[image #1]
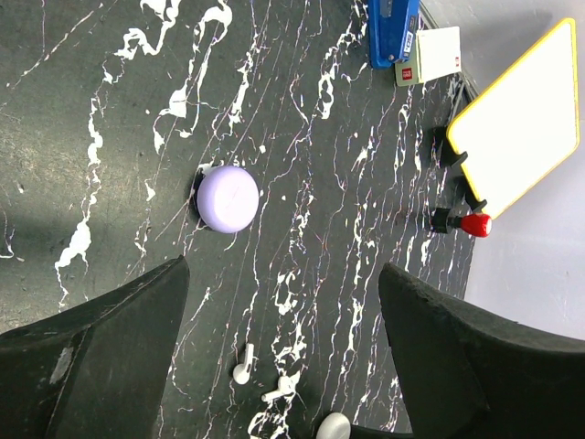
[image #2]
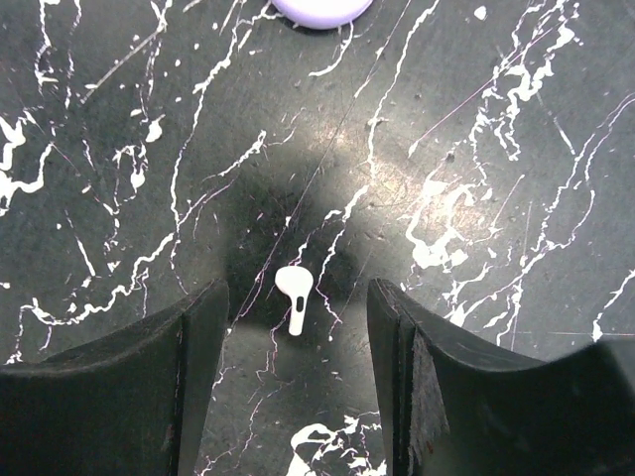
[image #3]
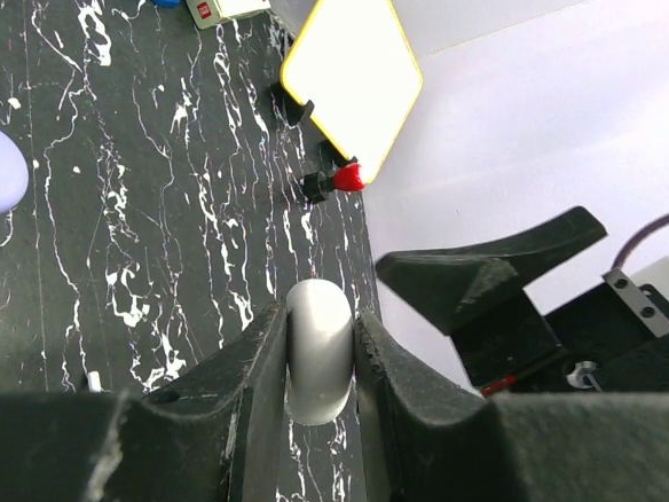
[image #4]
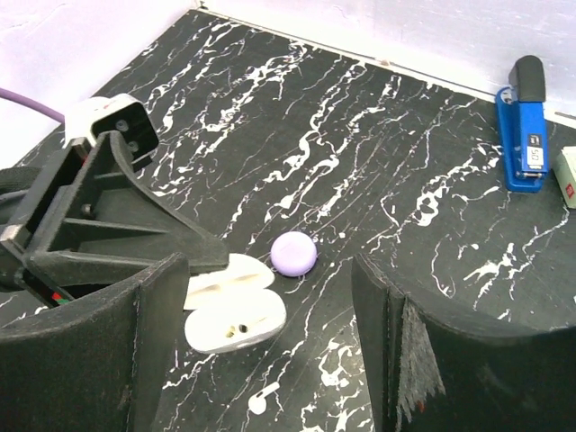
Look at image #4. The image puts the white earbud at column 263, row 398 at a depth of 13 in.
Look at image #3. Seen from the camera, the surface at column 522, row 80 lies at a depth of 30 in.
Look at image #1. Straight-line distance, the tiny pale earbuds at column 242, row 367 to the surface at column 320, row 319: 4 in.
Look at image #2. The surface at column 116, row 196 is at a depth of 7 in.
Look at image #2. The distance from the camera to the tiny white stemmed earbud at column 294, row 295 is 7 in.
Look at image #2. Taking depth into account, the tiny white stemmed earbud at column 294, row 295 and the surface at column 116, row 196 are 4 in apart.
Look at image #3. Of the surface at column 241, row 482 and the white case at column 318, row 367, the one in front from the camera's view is the surface at column 241, row 482.
